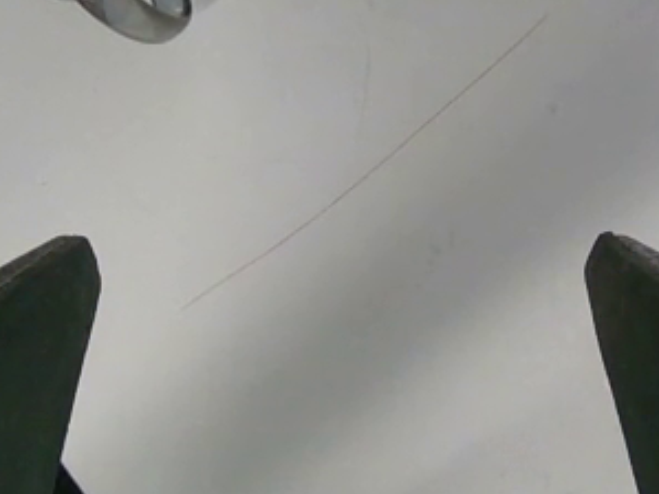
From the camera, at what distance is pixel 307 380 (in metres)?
0.359

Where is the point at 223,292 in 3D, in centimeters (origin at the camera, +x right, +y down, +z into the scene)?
(-4.3, 1.8, 36.0)

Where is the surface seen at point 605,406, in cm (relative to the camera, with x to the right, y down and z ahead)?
(10.4, 6.0, 33.0)

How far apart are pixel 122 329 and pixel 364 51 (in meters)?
0.158

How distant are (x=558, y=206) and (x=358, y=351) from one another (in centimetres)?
9.8

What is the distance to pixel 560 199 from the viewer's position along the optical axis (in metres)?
0.319

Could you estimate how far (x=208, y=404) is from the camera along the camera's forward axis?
1.221ft

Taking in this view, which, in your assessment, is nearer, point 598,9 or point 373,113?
point 598,9

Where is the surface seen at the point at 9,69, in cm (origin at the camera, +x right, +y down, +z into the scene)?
(-13.7, -7.6, 36.5)

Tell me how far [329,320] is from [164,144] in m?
0.099

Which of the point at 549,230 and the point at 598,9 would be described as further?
the point at 549,230

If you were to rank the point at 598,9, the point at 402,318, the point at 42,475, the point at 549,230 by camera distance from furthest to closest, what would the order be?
1. the point at 402,318
2. the point at 549,230
3. the point at 598,9
4. the point at 42,475

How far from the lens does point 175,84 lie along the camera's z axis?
13.69 inches

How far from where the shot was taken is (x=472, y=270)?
33.2 centimetres

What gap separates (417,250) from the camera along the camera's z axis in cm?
33.6

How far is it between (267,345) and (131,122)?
10.8cm

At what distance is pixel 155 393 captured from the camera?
37.8 cm

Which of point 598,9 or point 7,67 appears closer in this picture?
point 598,9

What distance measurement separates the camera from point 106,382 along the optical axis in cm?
38.3

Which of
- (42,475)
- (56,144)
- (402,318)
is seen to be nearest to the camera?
(42,475)

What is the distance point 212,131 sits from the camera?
34.7 centimetres

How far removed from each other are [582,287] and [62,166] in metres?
0.219

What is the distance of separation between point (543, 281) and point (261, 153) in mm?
120
